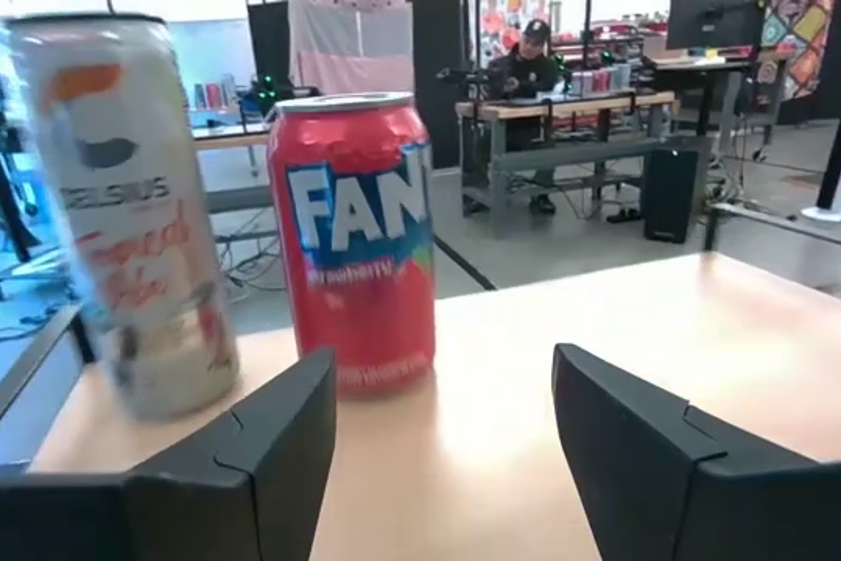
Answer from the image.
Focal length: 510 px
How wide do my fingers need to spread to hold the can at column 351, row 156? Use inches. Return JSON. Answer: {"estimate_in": 2.4}
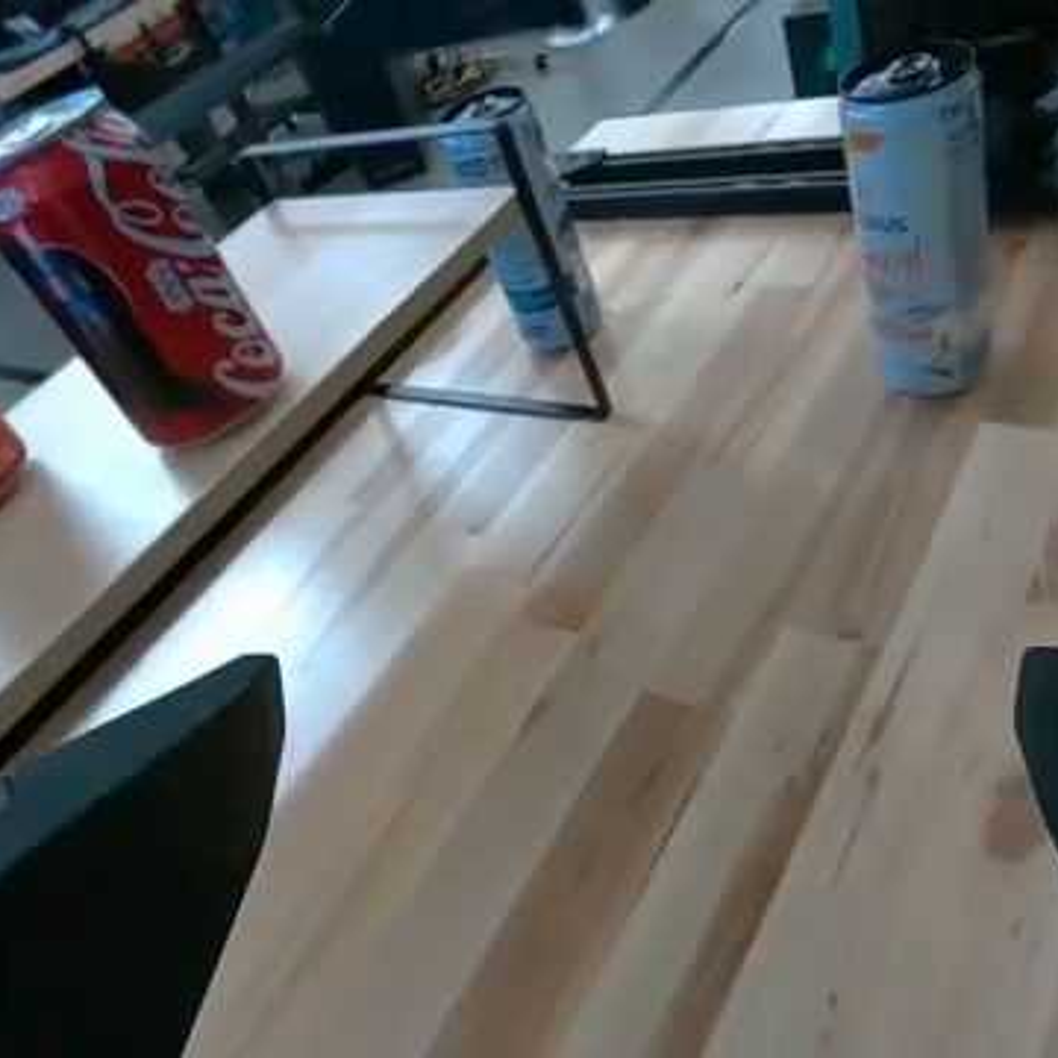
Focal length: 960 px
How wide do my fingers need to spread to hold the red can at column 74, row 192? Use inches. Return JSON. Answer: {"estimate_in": 2.4}
